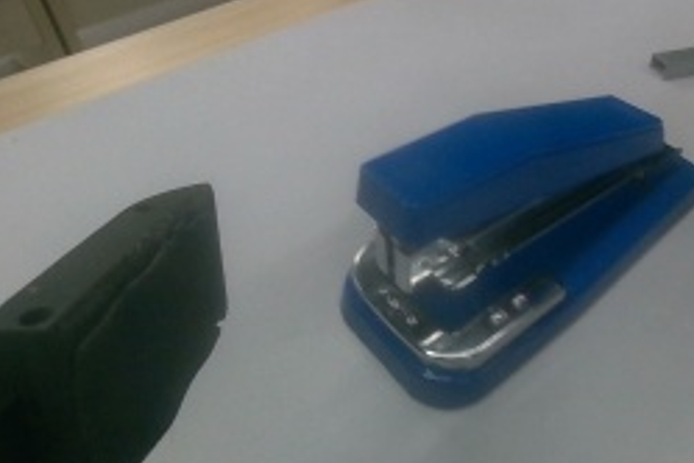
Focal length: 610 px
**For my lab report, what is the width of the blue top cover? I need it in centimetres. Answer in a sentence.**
Side to side, the width of the blue top cover is about 2.8 cm.

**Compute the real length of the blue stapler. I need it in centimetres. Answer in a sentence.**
Based on the photo, the length of the blue stapler is estimated at 11.6 cm.

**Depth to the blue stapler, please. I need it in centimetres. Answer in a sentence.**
From where the picture was taken, the blue stapler is about 16.6 cm away.

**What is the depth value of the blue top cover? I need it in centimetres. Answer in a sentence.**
The blue top cover appears at a camera distance of 15.7 cm.

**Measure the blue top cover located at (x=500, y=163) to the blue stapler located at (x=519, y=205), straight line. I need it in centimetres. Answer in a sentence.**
A string stretched from the blue top cover located at (x=500, y=163) to the blue stapler located at (x=519, y=205) would measure 1.6 cm.

